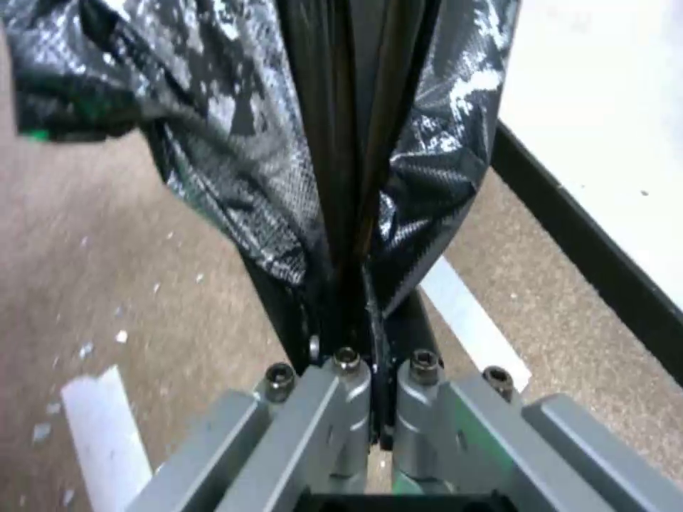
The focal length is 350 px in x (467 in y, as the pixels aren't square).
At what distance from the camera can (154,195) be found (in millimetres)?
449

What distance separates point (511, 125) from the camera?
517 mm

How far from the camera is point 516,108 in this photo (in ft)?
1.597

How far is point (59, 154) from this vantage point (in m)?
0.456
